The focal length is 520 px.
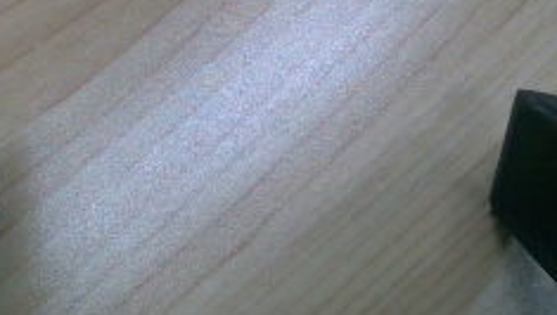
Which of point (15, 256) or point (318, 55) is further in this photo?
point (318, 55)

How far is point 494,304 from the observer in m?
0.101

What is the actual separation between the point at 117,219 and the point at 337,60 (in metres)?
0.056

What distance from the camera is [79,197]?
9.5cm

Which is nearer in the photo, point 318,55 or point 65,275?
point 65,275

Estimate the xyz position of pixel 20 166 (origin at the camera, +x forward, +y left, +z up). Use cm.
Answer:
(9.5, 5.0, -0.2)

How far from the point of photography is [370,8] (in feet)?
0.383

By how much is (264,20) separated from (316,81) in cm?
1.8

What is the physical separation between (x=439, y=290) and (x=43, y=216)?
0.074 m

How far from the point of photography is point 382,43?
11.4 cm

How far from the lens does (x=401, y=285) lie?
0.325 feet

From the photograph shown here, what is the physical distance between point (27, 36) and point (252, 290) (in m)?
0.070

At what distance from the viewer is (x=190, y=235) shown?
0.315 feet

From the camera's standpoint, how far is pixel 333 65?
11.1 centimetres

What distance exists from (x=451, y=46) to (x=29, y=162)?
0.092 metres

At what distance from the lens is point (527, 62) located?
0.118 metres

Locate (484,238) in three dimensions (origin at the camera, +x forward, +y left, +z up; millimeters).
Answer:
(104, -38, -15)

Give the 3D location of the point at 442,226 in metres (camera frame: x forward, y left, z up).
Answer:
(0.104, -0.030, -0.013)

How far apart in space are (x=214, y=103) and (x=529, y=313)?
0.228 ft

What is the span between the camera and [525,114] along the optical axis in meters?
0.081
